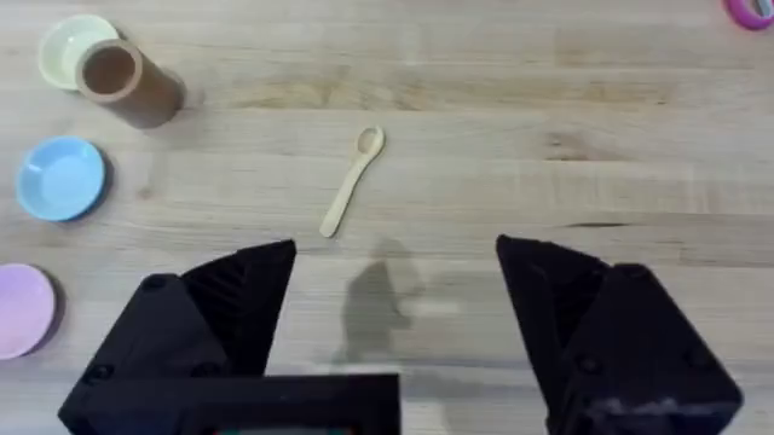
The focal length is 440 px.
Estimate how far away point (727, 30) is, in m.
0.41
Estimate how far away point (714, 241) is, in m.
0.38
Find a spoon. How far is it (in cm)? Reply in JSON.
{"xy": [352, 183], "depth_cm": 39.4}
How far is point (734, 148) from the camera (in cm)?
39.0
